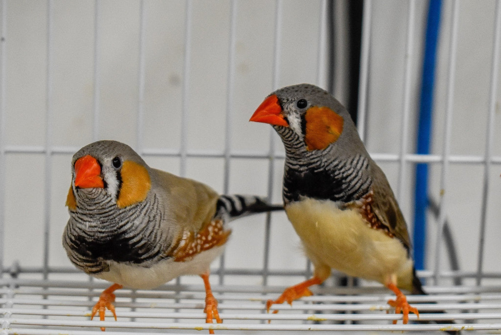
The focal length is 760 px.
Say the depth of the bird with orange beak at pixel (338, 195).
26 cm.
